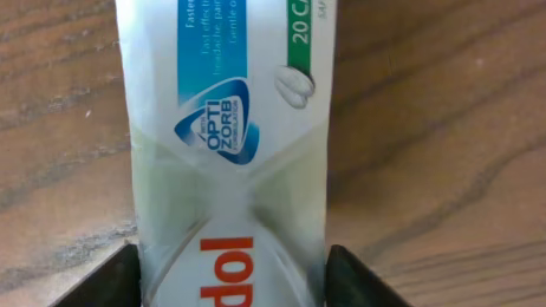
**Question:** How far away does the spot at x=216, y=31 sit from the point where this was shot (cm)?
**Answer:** 7.0 centimetres

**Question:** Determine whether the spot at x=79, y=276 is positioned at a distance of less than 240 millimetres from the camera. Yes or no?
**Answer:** Yes

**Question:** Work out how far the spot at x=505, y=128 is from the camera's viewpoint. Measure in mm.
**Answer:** 120 millimetres

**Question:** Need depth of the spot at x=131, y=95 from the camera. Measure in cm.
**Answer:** 7.2 centimetres

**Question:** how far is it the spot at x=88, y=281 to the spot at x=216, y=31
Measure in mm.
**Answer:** 53 millimetres

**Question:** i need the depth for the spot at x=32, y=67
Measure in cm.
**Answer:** 10.6 centimetres

